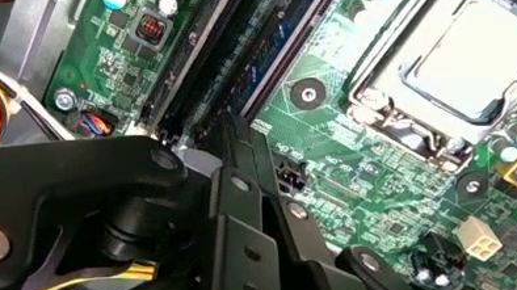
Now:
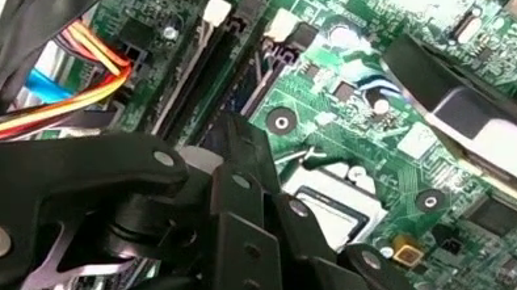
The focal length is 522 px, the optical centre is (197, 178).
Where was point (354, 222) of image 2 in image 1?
out of view
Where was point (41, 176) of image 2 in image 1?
on the gripper
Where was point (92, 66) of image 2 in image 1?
out of view
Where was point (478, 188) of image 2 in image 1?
out of view
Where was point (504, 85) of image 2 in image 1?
out of view
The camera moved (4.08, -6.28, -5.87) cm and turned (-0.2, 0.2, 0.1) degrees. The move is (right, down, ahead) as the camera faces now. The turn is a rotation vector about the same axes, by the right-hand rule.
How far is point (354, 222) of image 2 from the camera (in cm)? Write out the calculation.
In image 1: out of view, so can't triangulate
Depth by eye ≈ 22.1 cm
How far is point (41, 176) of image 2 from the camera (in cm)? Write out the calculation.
In image 1: it moves with the camera, so can't triangulate
Depth by eye ≈ 9.2 cm
